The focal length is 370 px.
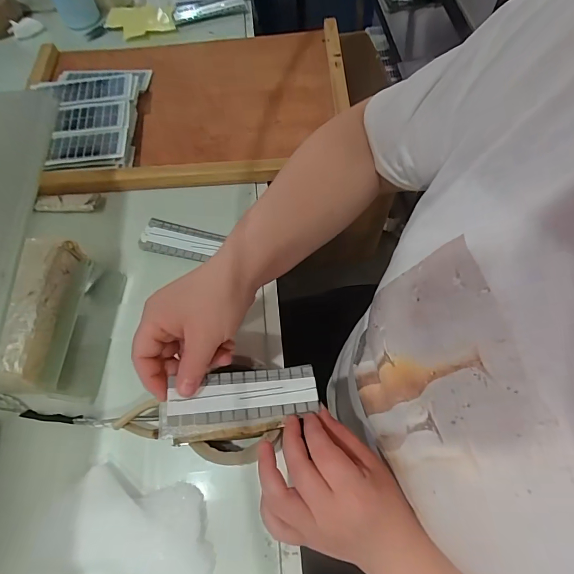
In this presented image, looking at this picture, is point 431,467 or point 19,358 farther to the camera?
point 19,358

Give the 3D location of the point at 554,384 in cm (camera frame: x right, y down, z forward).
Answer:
(13.9, 5.1, 19.1)

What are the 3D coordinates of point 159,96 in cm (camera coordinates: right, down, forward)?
(-19.4, -29.1, 56.0)

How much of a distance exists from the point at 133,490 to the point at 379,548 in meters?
0.217

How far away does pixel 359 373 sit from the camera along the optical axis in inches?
14.19

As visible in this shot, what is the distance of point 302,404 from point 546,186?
237 millimetres

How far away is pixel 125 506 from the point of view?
1.071 ft

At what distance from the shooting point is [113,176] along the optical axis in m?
0.476

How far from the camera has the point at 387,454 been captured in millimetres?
302

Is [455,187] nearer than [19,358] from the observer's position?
Yes

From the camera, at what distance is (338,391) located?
0.468 m

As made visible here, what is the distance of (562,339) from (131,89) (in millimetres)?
575

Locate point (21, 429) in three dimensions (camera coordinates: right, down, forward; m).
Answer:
(-0.259, 0.139, 0.359)

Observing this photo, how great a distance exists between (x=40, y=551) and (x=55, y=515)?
0.087 ft

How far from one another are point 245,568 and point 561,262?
0.329 metres

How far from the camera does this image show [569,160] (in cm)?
19.3

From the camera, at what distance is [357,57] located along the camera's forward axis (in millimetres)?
919

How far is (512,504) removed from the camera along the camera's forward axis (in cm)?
20.4

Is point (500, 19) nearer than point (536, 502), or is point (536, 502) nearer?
point (536, 502)

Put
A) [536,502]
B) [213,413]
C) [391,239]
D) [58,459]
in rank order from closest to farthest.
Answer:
[536,502] → [213,413] → [58,459] → [391,239]

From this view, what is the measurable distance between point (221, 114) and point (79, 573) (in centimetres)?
54.4

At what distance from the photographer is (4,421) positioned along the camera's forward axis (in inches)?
14.26

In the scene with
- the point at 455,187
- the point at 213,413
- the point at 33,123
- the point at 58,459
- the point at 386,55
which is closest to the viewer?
the point at 455,187
